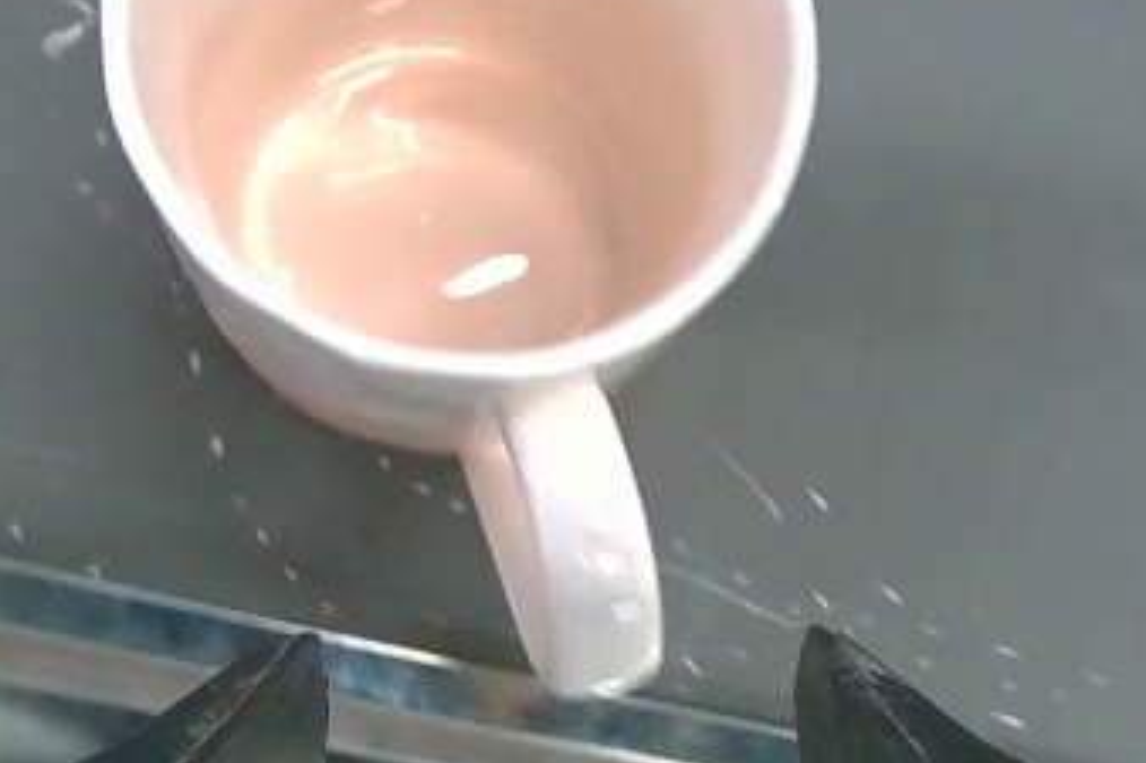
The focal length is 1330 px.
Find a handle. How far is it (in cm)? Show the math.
Pixel: (547, 466)
Edges: (525, 400), (621, 690)
Apparent size = sqrt((621 - 525)**2 + (690 - 400)**2) = 305 px
Physical size ~ 3.9 cm
Distance from the camera = focal length * physical size / apparent size = 1330 * 3.9 / 305 = 17.0 cm
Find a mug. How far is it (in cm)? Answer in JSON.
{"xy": [456, 15], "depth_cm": 22.4}
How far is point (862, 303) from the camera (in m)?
0.26
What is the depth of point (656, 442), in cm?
24.8
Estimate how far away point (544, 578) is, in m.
0.17
